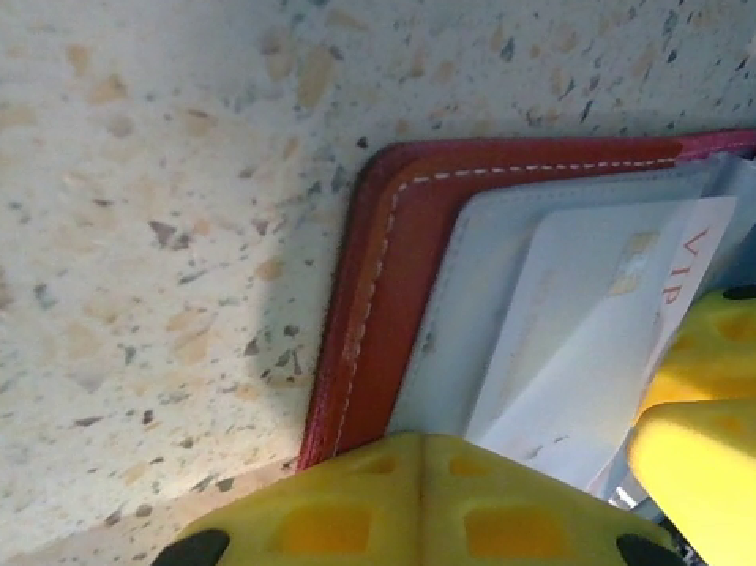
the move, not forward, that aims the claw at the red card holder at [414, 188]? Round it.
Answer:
0 cm left, 5 cm up.
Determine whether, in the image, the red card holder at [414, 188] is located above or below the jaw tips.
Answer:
Above.
